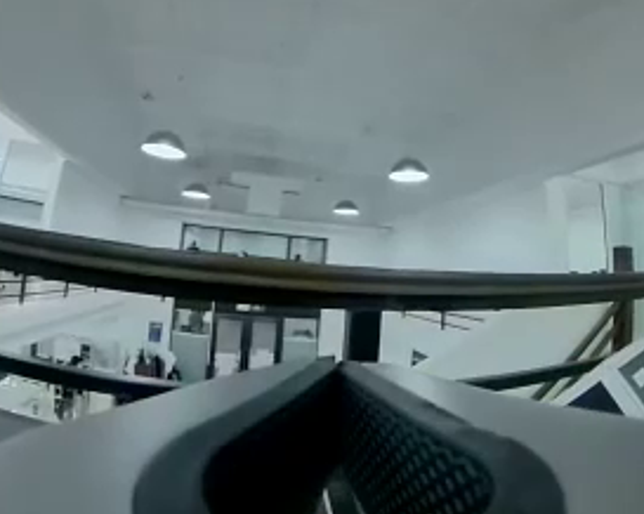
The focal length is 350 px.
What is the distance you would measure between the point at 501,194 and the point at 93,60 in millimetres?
5618

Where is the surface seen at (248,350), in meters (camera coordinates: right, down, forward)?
(-1.657, 2.150, 8.183)

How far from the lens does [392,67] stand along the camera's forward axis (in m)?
3.757

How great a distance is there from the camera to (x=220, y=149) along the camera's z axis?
6.403 metres

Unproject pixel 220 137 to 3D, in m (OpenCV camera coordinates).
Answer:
(-1.828, -2.064, 5.939)

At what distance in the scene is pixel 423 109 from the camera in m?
4.606

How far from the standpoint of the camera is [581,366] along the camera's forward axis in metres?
0.810

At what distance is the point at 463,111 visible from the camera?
456.9 cm

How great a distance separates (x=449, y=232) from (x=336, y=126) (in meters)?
2.543

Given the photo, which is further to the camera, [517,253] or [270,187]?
[270,187]

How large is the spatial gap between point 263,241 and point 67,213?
3.461 m

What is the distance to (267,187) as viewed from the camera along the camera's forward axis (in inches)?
252.27

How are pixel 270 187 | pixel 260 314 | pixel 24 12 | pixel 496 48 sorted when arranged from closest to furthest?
pixel 24 12
pixel 496 48
pixel 270 187
pixel 260 314

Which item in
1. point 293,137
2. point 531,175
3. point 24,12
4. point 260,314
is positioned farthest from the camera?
point 260,314

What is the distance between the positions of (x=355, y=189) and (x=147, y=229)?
4147 millimetres

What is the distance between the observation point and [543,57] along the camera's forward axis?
10.029 ft

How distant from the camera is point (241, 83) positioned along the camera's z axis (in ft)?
14.182

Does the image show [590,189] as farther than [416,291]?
Yes

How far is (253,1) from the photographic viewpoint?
113.26 inches

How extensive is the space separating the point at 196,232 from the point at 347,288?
6.599 meters

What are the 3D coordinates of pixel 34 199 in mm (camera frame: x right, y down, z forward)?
(-4376, -677, 4576)

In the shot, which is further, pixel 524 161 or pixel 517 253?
pixel 517 253

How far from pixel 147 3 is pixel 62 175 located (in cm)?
292.5
